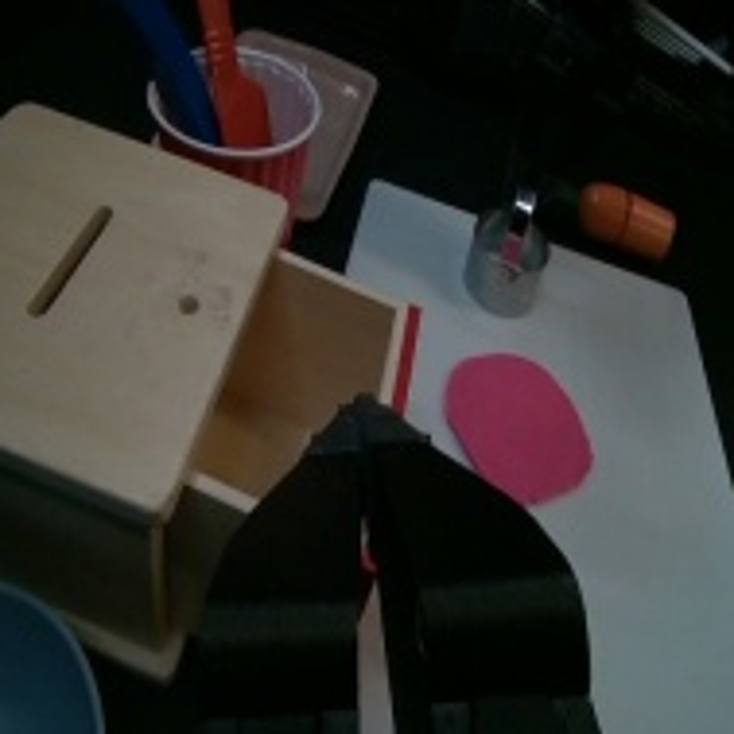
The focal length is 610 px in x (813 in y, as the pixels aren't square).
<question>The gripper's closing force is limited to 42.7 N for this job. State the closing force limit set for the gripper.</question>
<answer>42.7 N</answer>
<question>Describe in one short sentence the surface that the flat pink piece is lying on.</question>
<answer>It lies on a flat white board or mat.</answer>
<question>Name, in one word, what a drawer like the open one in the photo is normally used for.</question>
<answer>Storage</answer>
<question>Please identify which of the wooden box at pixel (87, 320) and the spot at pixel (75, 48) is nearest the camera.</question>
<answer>wooden box at pixel (87, 320)</answer>
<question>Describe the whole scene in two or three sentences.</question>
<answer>A dark gripper points toward a pale wooden box with a slot in its top and an open drawer. Beside it, a flat pink piece and a small metal cup rest on a white board, with an orange object near the board's far edge. A cup holding blue and orange utensils stands behind the box, and part of a blue round object shows at the lower left.</answer>
